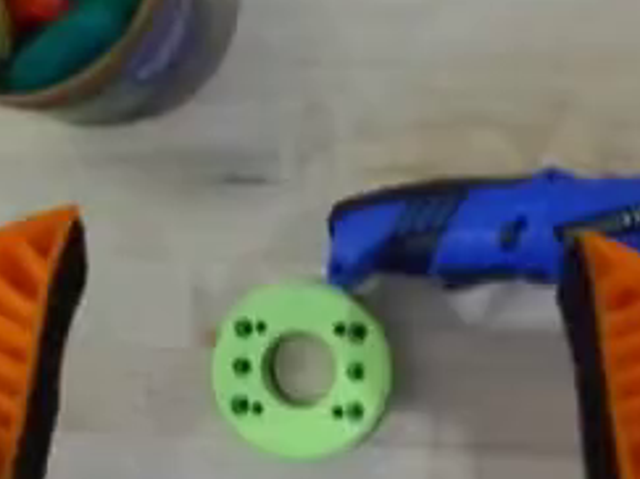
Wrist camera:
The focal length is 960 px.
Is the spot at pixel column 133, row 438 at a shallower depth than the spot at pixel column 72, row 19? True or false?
false
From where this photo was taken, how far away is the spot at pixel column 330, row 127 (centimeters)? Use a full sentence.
From the viewpoint of this photo, the spot at pixel column 330, row 127 is 50.8 cm away.
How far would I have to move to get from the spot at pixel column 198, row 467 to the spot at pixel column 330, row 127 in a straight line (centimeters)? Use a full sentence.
As the crow flies, the spot at pixel column 198, row 467 to the spot at pixel column 330, row 127 is 18.9 cm.
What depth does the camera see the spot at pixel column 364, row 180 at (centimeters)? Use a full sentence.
In this image, the depth of the spot at pixel column 364, row 180 is roughly 50.1 cm.
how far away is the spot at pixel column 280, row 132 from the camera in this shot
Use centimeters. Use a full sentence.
In camera coordinates, the spot at pixel column 280, row 132 has a depth of 51.2 cm.
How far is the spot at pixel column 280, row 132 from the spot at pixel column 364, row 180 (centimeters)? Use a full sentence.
The estimated distance from the spot at pixel column 364, row 180 to the spot at pixel column 280, row 132 is 5.3 cm.
